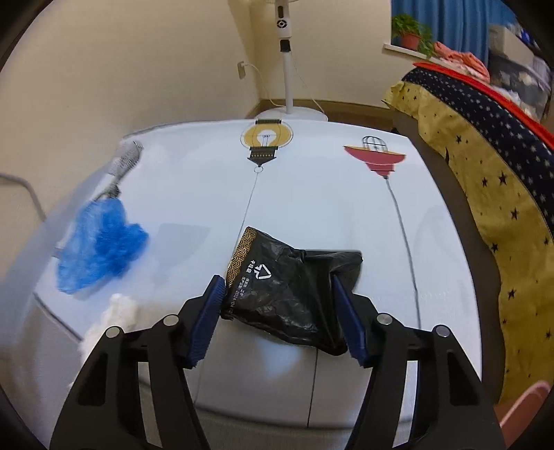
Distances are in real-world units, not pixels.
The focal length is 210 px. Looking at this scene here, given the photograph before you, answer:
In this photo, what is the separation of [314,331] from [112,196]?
28.7cm

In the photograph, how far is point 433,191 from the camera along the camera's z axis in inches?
6.83

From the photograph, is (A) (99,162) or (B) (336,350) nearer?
(B) (336,350)

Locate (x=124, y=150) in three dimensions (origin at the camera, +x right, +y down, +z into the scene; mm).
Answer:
(-271, -137, 288)

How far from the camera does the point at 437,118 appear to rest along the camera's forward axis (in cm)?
39.4

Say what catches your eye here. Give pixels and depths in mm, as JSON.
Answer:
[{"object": "tablecloth", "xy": [312, 194], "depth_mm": 184}, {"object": "white tissue wad", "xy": [111, 318], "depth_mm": 107}, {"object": "crumpled black trash bag", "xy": [294, 287], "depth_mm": 119}]

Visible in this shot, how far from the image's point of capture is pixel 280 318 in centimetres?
10.7

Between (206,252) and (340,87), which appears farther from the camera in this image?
(340,87)

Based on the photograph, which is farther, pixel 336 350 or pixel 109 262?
pixel 109 262

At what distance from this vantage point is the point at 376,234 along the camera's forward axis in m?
0.150

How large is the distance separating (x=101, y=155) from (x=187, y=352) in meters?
0.377

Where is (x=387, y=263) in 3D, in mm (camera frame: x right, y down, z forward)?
(77, 25, 134)

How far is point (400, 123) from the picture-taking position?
67.1 cm

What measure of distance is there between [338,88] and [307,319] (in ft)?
4.261

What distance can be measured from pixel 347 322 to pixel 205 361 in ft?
0.288

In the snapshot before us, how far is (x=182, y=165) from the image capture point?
23.6 centimetres

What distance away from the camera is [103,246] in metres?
0.136

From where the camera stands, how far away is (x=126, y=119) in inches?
11.71
